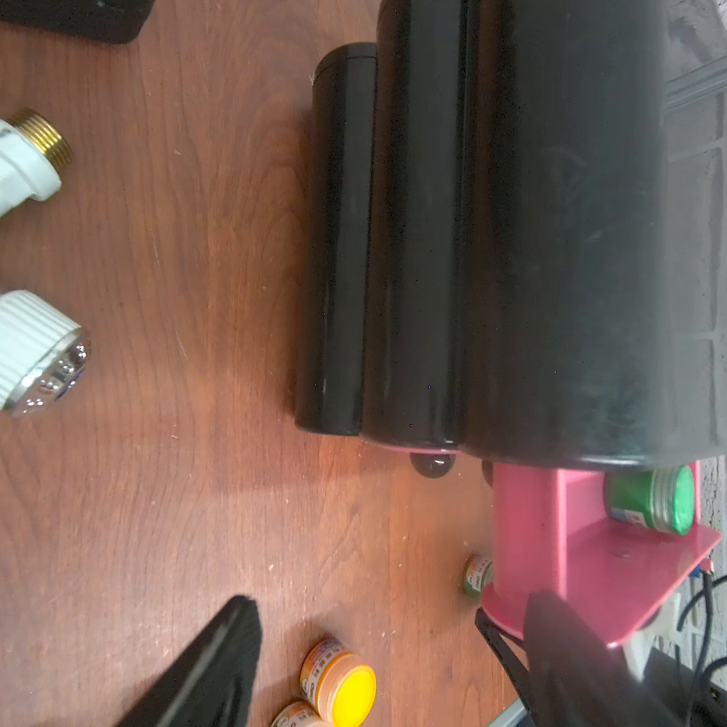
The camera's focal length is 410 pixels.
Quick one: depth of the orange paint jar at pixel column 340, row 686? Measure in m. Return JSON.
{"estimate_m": 0.225}
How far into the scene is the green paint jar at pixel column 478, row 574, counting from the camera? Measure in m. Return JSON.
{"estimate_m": 0.356}
